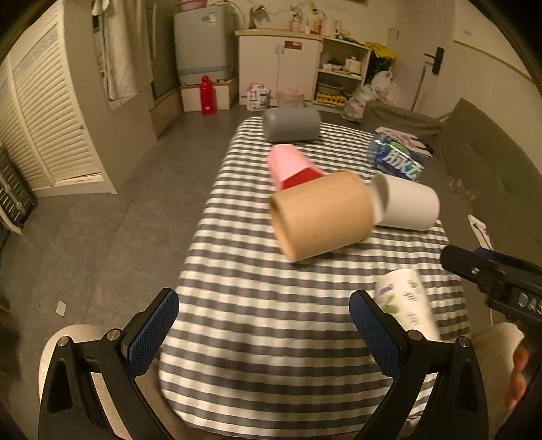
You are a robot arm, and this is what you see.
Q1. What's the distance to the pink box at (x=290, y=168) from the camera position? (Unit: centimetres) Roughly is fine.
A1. 23 cm

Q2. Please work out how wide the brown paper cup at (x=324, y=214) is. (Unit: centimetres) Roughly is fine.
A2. 7 cm

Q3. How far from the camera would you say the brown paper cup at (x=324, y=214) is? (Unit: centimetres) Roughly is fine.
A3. 18 cm

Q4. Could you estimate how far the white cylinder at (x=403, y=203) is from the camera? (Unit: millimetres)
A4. 211 mm

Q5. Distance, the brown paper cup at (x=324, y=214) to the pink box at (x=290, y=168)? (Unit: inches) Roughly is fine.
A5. 3 in

